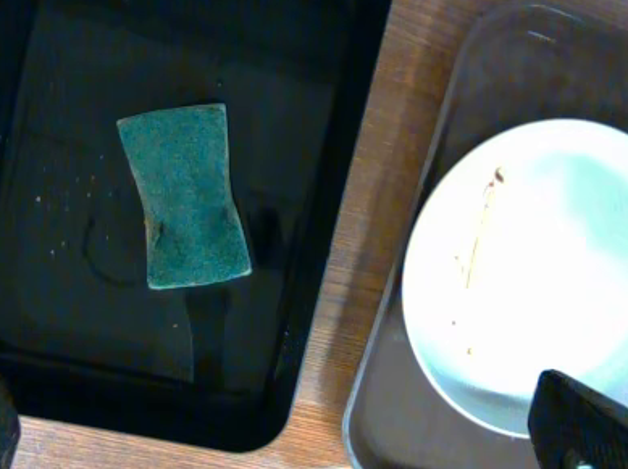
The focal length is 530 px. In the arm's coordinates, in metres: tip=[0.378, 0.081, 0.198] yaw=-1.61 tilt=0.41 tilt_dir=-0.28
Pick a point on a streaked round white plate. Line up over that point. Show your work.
Streaked round white plate: pixel (554, 255)
Where the gripper would land: (239, 264)
Error right in the picture: about 0.194 m
Error up in the picture: about 0.001 m
Picture right, in the arm's axes = (cos(yaw), sin(yaw)) = (cos(-1.61), sin(-1.61)) = (-0.039, -0.999)
Picture up, in the arm's axes = (-sin(yaw), cos(yaw)) = (0.999, -0.039)
Move = error right * picture right + error up * picture up = 0.194 * (-0.039, -0.999) + 0.001 * (0.999, -0.039) = (-0.007, -0.194) m
Goal = tip + move = (0.378, 0.081) + (-0.007, -0.194) = (0.371, -0.113) m
Distance to move = sqrt((-0.007)^2 + (-0.194)^2) = 0.194 m
Lined up before the move (within 0.02 m)? 0.194 >= 0.02, so no
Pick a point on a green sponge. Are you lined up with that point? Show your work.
Green sponge: pixel (173, 139)
Where the gripper would land: (239, 264)
Error right in the picture: about -0.034 m
Error up in the picture: about 0.064 m
Picture right, in the arm's axes = (cos(yaw), sin(yaw)) = (cos(-1.61), sin(-1.61)) = (-0.039, -0.999)
Picture up, in the arm's axes = (-sin(yaw), cos(yaw)) = (0.999, -0.039)
Move = error right * picture right + error up * picture up = -0.034 * (-0.039, -0.999) + 0.064 * (0.999, -0.039) = (0.065, 0.031) m
Goal = tip + move = (0.378, 0.081) + (0.065, 0.031) = (0.443, 0.112) m
Distance to move = sqrt(0.065^2 + 0.031^2) = 0.072 m
Lined up (within 0.02 m)? 0.072 >= 0.02, so no
